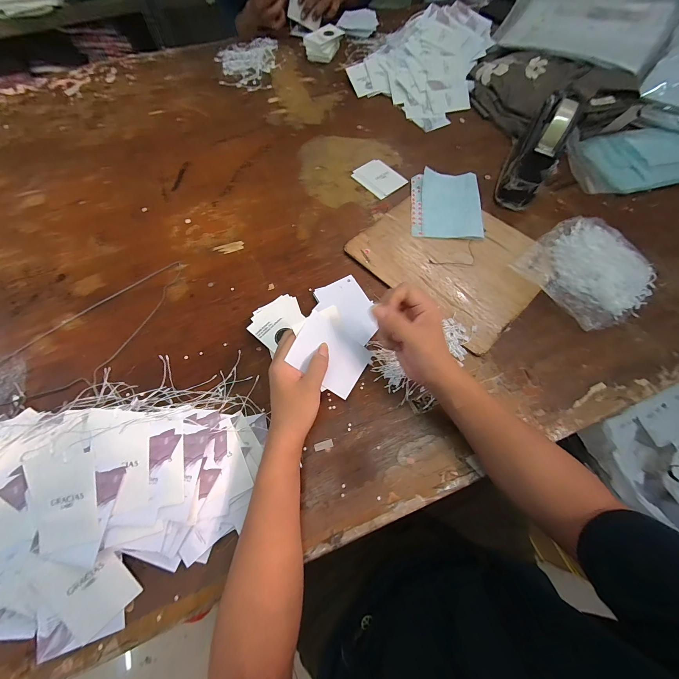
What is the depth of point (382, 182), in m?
0.575
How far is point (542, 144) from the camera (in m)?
0.483
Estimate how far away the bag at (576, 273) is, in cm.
45.7
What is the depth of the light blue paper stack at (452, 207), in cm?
53.6
